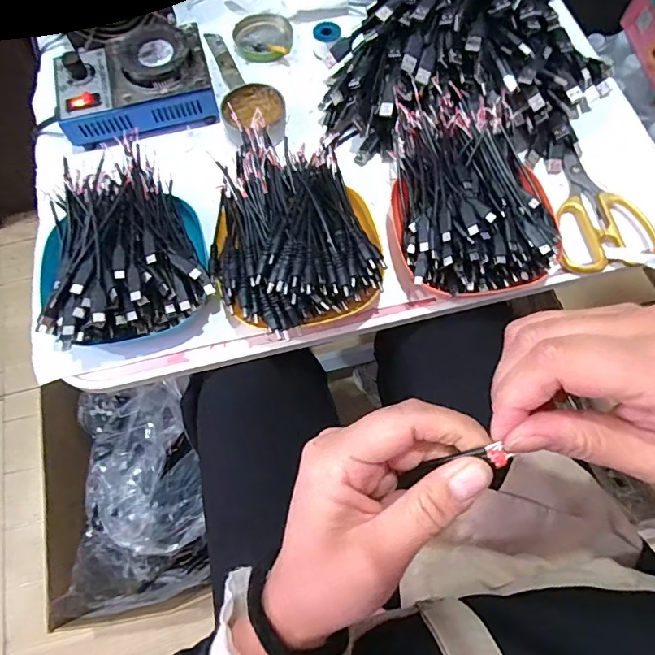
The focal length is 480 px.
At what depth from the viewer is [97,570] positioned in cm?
66.7

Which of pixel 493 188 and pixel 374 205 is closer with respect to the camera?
pixel 493 188

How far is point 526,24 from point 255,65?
279 mm

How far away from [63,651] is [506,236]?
0.976 meters

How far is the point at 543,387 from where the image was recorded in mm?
178

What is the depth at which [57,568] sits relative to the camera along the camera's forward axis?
62.5 cm

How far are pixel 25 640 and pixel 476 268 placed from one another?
3.161 feet

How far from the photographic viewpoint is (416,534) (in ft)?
0.630

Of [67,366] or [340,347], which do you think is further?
[340,347]

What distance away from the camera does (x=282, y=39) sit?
547 millimetres

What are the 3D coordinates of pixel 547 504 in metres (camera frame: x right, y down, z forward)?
(0.183, 0.147, 0.396)

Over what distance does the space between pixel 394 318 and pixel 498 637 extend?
0.244m

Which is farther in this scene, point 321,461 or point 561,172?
point 561,172

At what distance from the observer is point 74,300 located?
0.358 meters

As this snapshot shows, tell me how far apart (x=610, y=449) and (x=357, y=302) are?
0.233m

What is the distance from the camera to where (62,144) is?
500mm

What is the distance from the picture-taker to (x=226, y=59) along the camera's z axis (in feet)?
1.755

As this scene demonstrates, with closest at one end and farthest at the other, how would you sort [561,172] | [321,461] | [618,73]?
[321,461]
[561,172]
[618,73]

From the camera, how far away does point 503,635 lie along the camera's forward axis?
23.3 cm

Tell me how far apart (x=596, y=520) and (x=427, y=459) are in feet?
0.888

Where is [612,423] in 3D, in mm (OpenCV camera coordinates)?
(114, 39, 191)

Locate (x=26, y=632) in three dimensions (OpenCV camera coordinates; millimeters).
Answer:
(-521, 528, 824)

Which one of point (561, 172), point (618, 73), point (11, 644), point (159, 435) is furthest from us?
point (618, 73)
